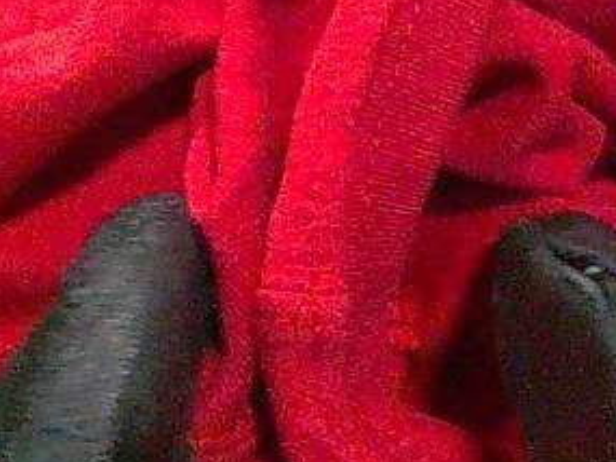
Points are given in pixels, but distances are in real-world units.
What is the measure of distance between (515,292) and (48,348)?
0.045m

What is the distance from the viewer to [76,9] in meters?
0.109

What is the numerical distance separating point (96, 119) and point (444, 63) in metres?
0.044

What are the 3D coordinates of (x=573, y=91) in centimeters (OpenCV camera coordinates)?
(3.3, -1.8, 10.9)

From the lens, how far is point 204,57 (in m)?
0.110

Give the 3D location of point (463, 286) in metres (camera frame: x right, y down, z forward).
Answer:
(0.019, 0.007, 0.110)

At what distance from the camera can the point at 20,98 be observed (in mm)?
103

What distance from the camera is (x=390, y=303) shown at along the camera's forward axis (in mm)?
96

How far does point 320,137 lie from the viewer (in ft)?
0.300

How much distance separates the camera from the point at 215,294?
90 mm

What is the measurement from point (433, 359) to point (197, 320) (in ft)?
0.124

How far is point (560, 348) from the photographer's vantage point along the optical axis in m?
0.079

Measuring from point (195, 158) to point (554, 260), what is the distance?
0.139 ft

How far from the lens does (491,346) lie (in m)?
0.105

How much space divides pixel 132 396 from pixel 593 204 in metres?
0.074

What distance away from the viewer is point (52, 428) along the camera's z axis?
63 mm

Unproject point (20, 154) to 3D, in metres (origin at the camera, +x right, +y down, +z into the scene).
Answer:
(-0.035, -0.009, 0.105)
